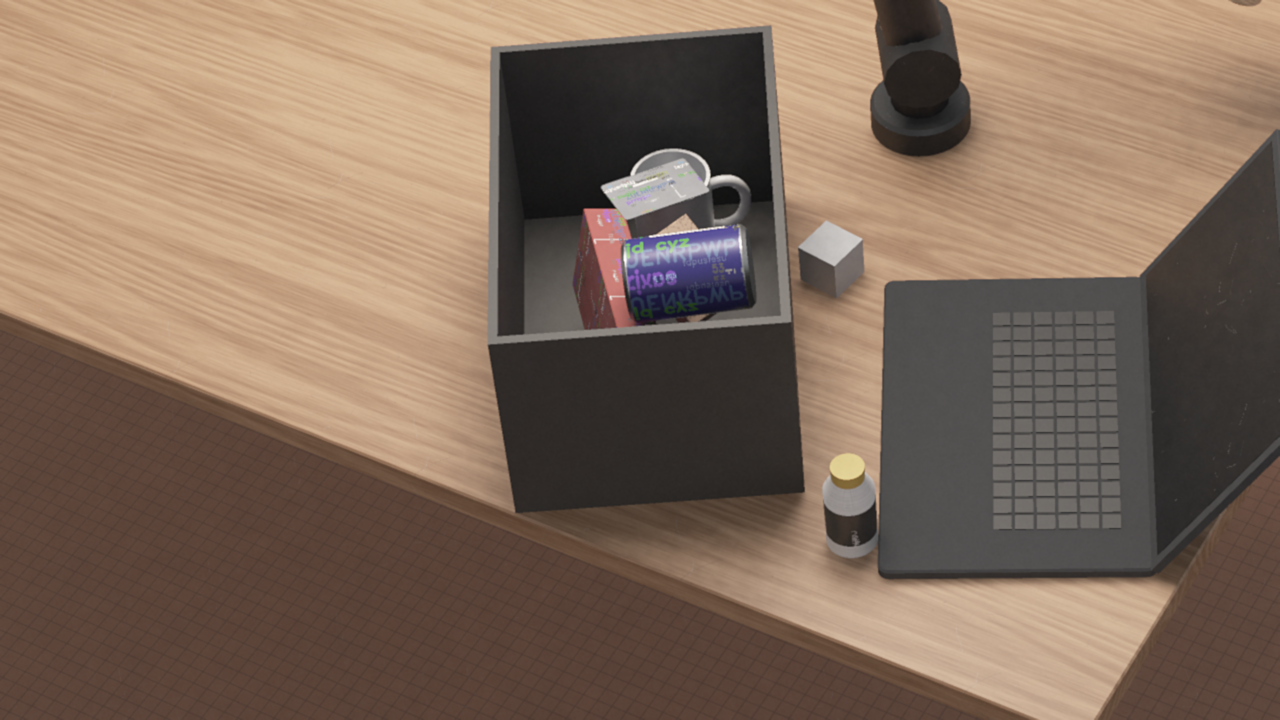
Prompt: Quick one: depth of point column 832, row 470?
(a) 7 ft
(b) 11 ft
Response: (b)

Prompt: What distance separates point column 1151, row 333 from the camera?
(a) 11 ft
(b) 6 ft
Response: (a)

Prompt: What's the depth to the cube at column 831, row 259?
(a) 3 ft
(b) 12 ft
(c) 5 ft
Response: (b)

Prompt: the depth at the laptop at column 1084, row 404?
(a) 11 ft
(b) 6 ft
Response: (a)

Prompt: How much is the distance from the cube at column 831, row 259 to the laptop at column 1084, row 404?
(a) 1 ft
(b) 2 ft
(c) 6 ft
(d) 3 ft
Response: (a)

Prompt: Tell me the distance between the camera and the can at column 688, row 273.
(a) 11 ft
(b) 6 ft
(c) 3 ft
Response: (a)

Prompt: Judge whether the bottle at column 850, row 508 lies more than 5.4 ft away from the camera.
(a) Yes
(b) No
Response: (a)

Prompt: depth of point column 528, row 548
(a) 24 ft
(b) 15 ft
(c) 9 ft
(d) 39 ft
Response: (b)

